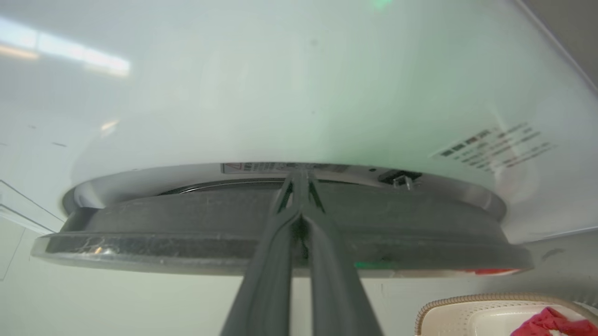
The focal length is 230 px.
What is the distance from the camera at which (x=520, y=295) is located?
1.077 ft

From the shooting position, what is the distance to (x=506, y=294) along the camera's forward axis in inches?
13.73

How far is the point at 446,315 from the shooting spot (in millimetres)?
472

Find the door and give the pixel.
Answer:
(186, 219)
